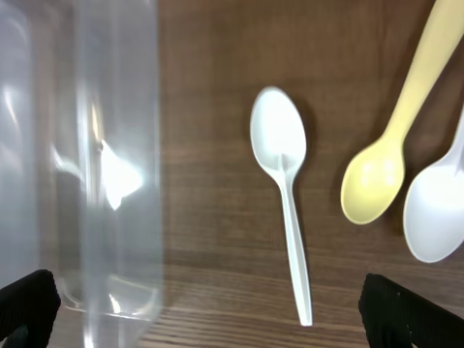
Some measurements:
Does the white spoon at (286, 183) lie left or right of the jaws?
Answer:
Right.
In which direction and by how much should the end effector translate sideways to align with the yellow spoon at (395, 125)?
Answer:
Right 115 mm.
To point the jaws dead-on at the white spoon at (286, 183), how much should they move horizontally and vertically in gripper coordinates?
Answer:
Right 53 mm, then down 27 mm.
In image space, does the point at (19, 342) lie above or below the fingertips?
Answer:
Below.
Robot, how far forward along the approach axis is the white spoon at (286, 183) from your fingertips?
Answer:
Approx. 124 mm.
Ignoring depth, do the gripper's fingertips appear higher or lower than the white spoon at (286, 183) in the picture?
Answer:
Lower.
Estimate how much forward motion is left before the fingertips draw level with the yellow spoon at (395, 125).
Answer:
Approx. 117 mm.
